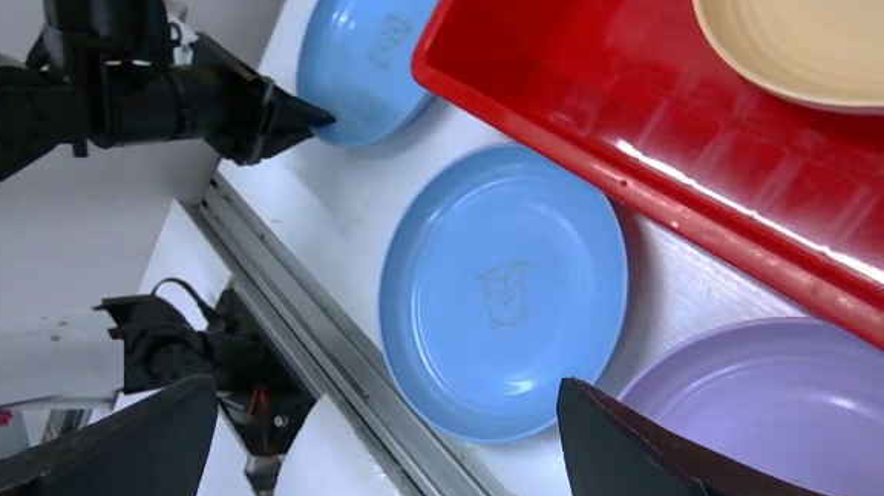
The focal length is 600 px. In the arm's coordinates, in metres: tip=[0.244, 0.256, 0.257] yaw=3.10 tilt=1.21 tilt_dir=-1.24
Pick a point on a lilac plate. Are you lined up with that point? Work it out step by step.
Lilac plate: at (777, 411)
Where the gripper would land if lowered straight down: (709, 411)
Offset right in the picture ≈ 0.032 m
Offset up in the picture ≈ -0.001 m
Picture right, in the arm's axes = (cos(yaw), sin(yaw)) = (cos(3.10), sin(3.10)) = (-0.999, 0.042)
Picture up, in the arm's axes = (-sin(yaw), cos(yaw)) = (-0.042, -0.999)
Move = offset right × picture right + offset up × picture up = 0.032 × (-0.999, 0.042) + (-0.001) × (-0.042, -0.999) = (-0.032, 0.002) m
Goal = tip + move = (0.244, 0.256) + (-0.032, 0.002) = (0.212, 0.258) m
Distance to move = √((-0.032)² + 0.002²) = 0.032 m
Lined up (within 0.02 m)? 0.032 ≥ 0.02, so no
